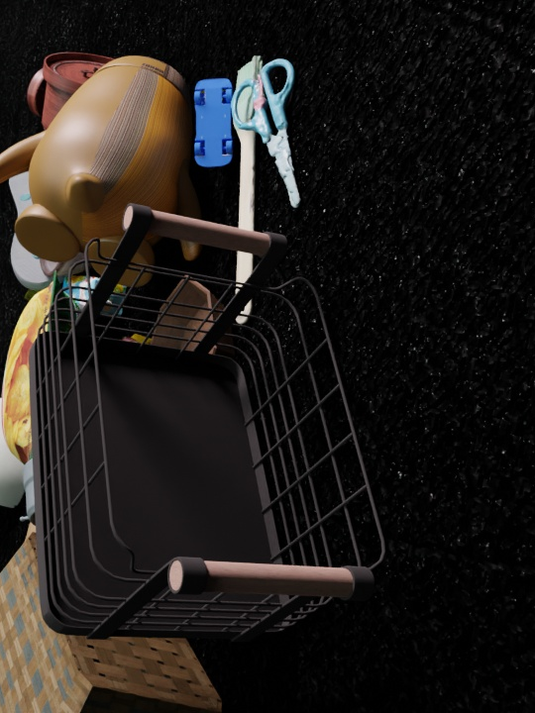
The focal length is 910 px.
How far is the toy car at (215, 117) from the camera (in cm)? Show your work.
Opposite edges: (213, 78), (213, 167)
Actual size across the view ≈ 7.6 cm
Apparent size = 167 - 78 = 89 px
Depth = focal length · actual size / apparent size = 910 · 7.6 / 89 = 77.7 cm
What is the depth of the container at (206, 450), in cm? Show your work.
Opposite edges: (206, 221), (206, 638)
Actual size across the view ≈ 25.1 cm
Apparent size = 638 - 221 = 417 px
Depth = focal length · actual size / apparent size = 910 · 25.1 / 417 = 54.8 cm
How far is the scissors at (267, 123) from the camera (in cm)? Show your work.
Opposite edges: (285, 59), (292, 206)
Actual size across the view ≈ 10.9 cm
Apparent size = √((292 - 285)² + (206 - 59)²) = 147 px
Depth = focal length · actual size / apparent size = 910 · 10.9 / 147 = 67.5 cm
